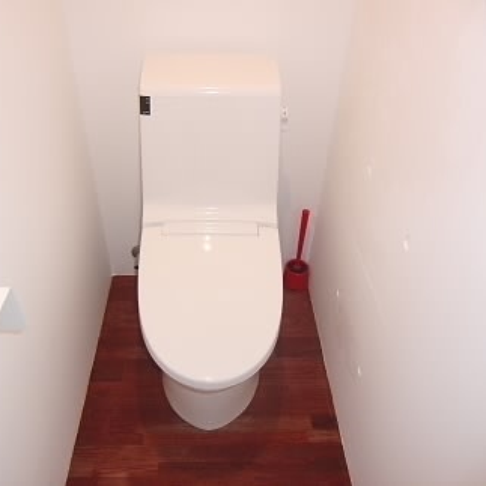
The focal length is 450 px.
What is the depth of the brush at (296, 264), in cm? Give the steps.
Edges: (302, 209), (300, 290)
Real size parallel to the image plane ≈ 31.7 cm
Apparent size = √((302 − 300)² + (290 − 209)²) = 81 px
Depth = focal length × real size ÷ apparent size = 450 × 31.7 ÷ 81 = 176.1 cm
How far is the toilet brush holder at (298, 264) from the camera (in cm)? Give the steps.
Edges: (302, 209), (297, 290)
Real size parallel to the image plane ≈ 31.7 cm
Apparent size = √((302 − 297)² + (290 − 209)²) = 81 px
Depth = focal length × real size ÷ apparent size = 450 × 31.7 ÷ 81 = 176.1 cm
